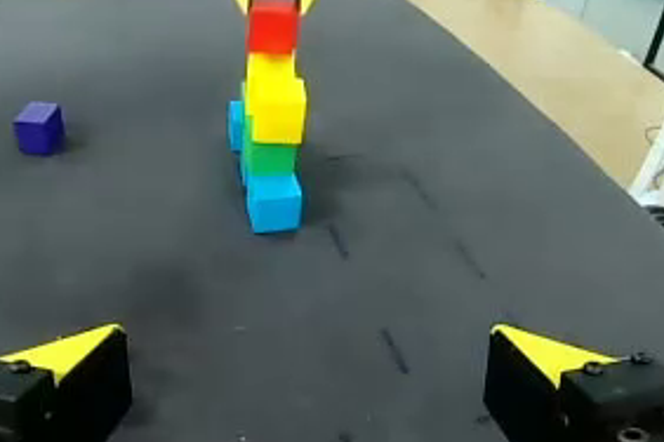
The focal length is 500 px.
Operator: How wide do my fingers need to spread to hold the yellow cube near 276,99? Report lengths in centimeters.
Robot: Somewhere near 3.5 centimeters.
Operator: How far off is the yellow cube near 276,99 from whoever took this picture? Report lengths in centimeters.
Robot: 29.0 centimeters.
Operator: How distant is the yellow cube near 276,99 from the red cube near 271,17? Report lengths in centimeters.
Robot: 5.5 centimeters
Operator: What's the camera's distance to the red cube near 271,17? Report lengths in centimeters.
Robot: The camera is 30.0 centimeters from the red cube near 271,17.
